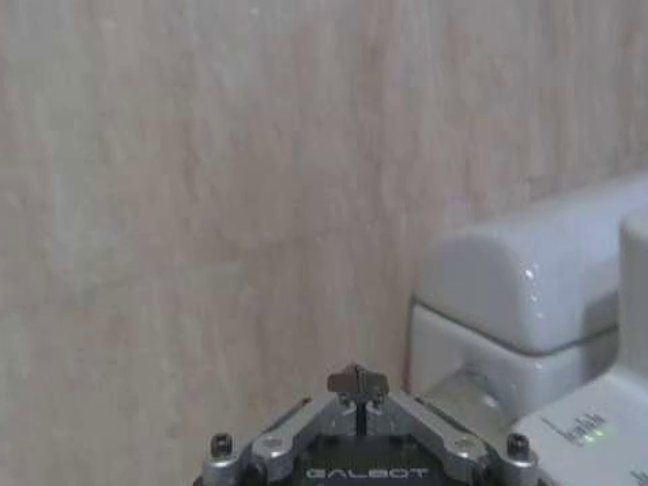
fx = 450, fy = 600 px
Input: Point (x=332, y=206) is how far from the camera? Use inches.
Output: 16.5 in from the camera.
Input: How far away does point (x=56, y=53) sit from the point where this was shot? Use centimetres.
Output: 32.3 cm or so.
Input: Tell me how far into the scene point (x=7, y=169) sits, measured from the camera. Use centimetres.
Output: The camera is 31.5 cm from point (x=7, y=169).
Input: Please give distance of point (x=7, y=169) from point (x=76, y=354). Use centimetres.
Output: roughly 10.9 cm
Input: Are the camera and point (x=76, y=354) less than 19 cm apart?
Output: no
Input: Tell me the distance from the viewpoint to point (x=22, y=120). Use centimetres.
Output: It's about 31.6 cm away.
